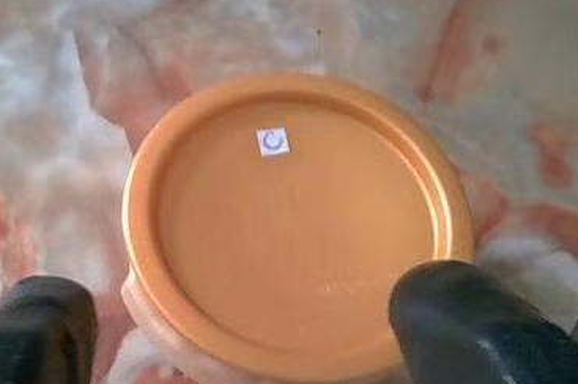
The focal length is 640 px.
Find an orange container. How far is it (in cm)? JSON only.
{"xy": [296, 224], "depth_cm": 22.6}
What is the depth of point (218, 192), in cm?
22.6
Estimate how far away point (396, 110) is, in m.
0.237
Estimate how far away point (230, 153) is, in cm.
23.2
